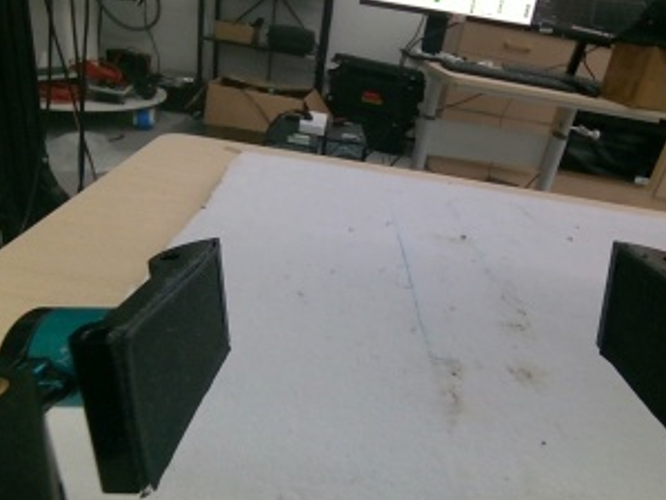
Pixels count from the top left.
Looking at this photo, what's the depth of pixel <234, 307> in m?

0.24 metres

What margin of depth does pixel <460, 18> have over pixel <85, 350> in m?

1.60 metres

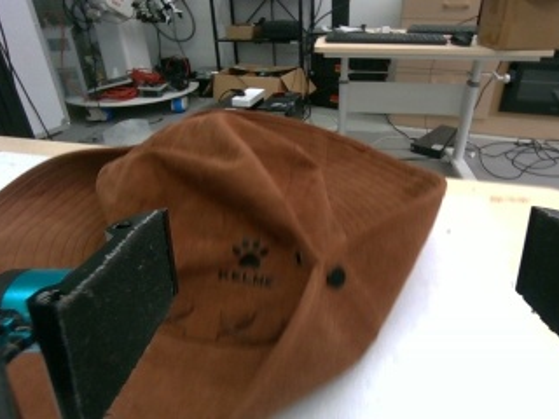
Looking at this photo, what's the depth of pixel <379, 51> in m?

1.28 metres

What margin of depth does pixel <507, 51> have over pixel <381, 269> in m?

0.99 metres

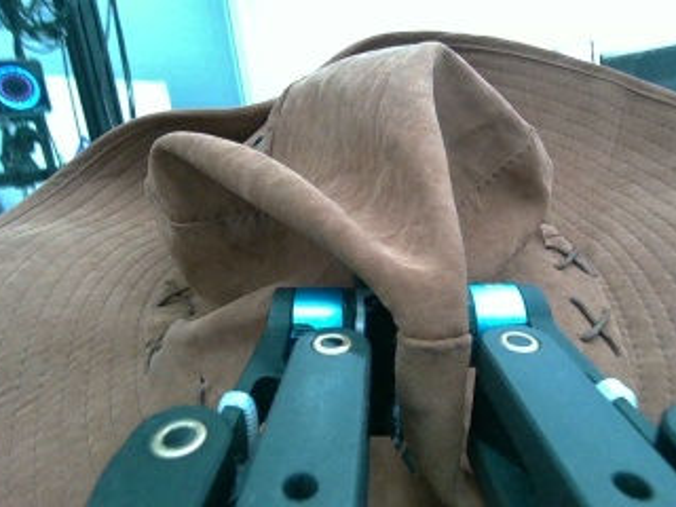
Looking at this photo, what's the depth of pixel <598, 440> in m?

0.05 metres

What margin of depth does pixel <17, 155> have over pixel <531, 385> in m?

1.13 metres

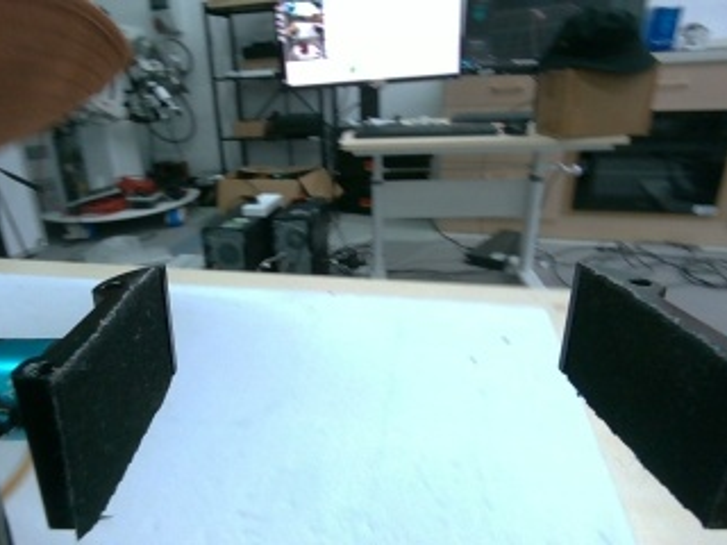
Looking at this photo, what's the depth of pixel <541, 66> in m?

1.45 metres

What margin of depth does pixel <664, 248> have over pixel <598, 139> in m?

1.11 metres

